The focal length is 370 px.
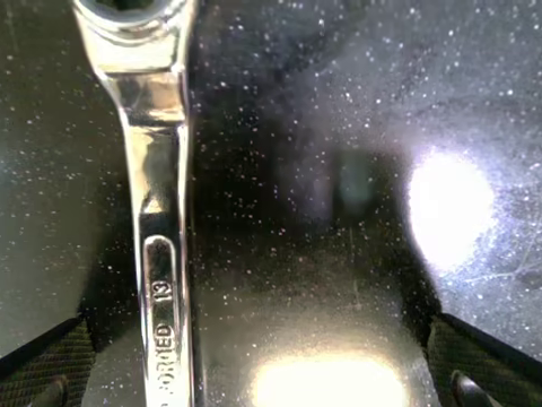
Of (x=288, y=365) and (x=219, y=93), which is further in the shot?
(x=288, y=365)

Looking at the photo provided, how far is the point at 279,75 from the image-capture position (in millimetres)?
79

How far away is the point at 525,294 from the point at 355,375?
50 mm

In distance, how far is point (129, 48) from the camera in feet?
0.226

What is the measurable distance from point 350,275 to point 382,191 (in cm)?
2.3

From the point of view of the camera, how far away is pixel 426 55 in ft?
0.260

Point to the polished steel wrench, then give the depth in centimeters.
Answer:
(162,226), 8.2 centimeters

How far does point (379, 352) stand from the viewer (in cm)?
10.2

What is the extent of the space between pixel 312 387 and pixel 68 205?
0.269 feet

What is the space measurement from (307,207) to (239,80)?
0.033 metres

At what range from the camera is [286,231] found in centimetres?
9.0

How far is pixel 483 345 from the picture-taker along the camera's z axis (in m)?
0.079

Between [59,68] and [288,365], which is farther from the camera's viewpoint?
[288,365]

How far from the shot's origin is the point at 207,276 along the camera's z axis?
92 mm

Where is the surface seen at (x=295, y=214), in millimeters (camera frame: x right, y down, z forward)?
(6, 3, 88)

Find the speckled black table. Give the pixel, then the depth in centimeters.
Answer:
[483, 92], 8.2 centimeters

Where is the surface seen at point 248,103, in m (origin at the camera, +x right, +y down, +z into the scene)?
(-0.005, -0.022, 0.080)

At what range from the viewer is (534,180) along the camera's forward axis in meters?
0.089
